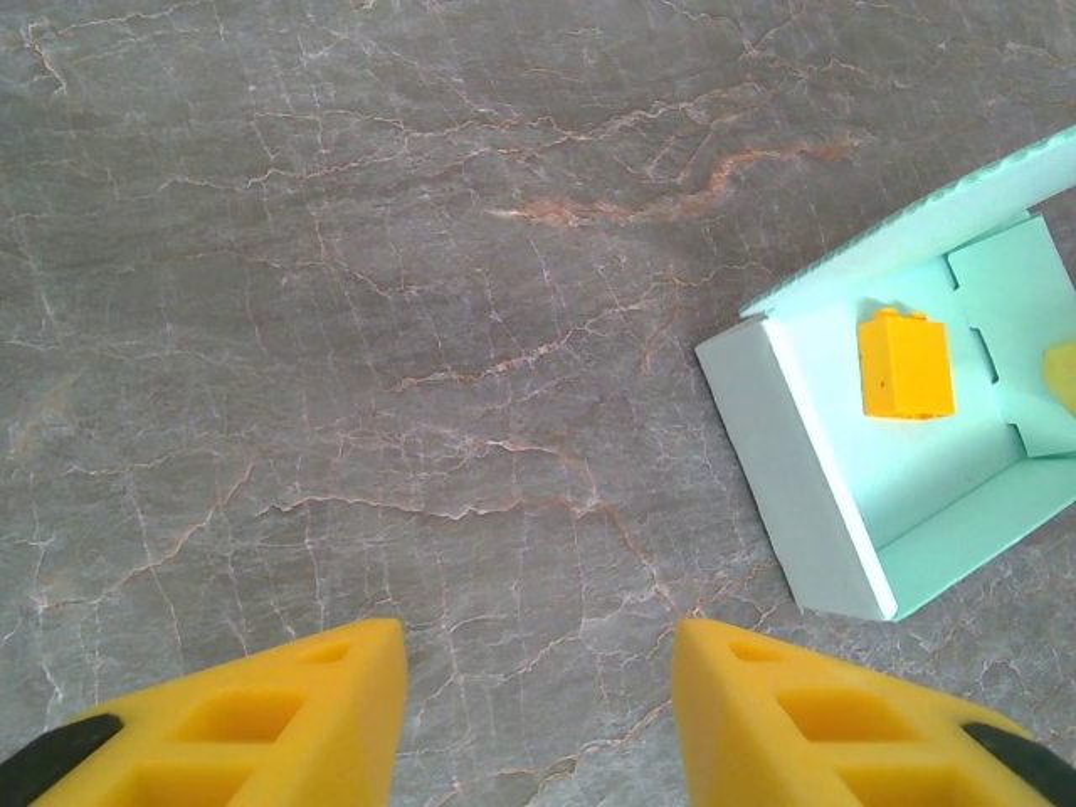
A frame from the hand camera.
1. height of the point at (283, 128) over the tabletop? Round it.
Its height is 0 centimeters.
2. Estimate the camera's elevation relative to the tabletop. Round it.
The camera is at 20 centimeters.
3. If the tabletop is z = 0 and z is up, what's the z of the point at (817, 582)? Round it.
It's 2 centimeters up.
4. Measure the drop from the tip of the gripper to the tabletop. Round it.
The tips are 11 centimeters up.
